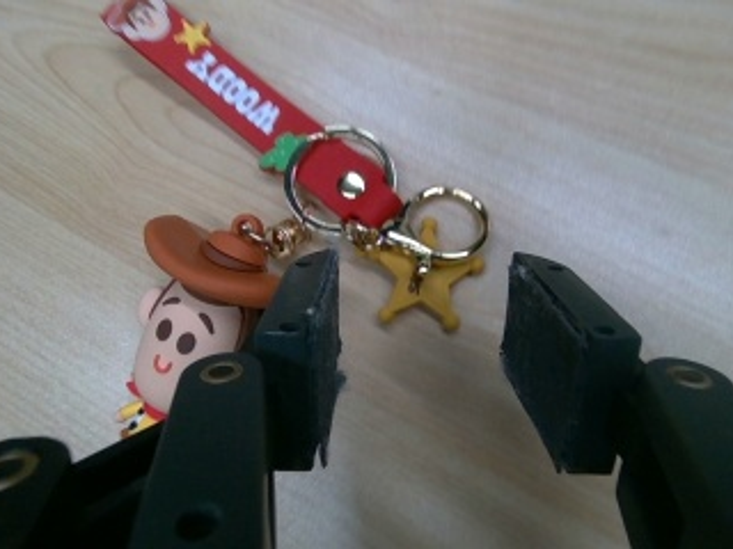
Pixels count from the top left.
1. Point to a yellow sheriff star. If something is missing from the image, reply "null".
(418, 284)
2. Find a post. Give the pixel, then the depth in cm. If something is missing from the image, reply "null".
null
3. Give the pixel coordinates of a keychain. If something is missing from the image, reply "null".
(298, 195)
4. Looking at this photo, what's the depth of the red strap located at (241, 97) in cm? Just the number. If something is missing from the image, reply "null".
14.5
